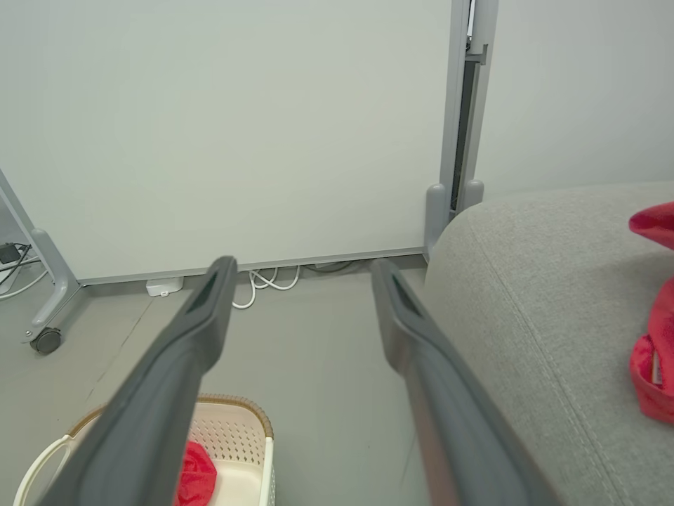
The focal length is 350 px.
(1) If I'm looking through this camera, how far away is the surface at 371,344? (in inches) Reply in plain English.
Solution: The z-distance from the camera to the surface at 371,344 is 28.6 in.
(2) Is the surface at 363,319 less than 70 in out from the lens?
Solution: yes
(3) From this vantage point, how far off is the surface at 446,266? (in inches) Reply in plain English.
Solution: The surface at 446,266 lies at roughly 17.9 in from the camera.
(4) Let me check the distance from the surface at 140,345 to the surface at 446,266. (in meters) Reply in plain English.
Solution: Measured point to point, the surface at 140,345 and the surface at 446,266 are 0.700 m apart.
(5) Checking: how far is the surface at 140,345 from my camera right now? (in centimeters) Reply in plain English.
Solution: The range from the camera to the surface at 140,345 is 75.8 cm.
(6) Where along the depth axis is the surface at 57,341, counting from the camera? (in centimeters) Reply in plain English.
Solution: Along the camera's viewing axis, the surface at 57,341 is 77.0 cm out.
